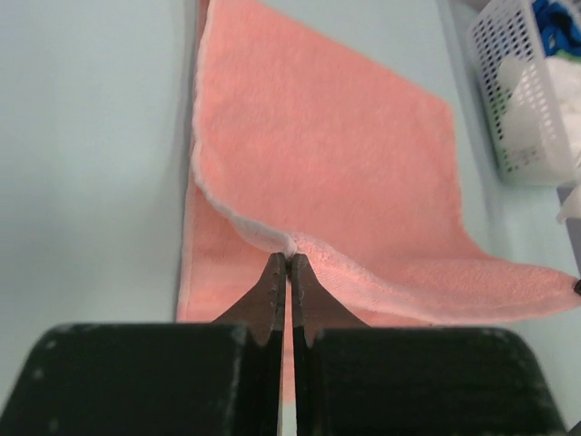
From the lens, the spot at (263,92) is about 31.1 cm away.
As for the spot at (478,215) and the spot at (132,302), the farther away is the spot at (478,215).
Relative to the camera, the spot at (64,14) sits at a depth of 23.6 cm.
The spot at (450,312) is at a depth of 27.2 cm.
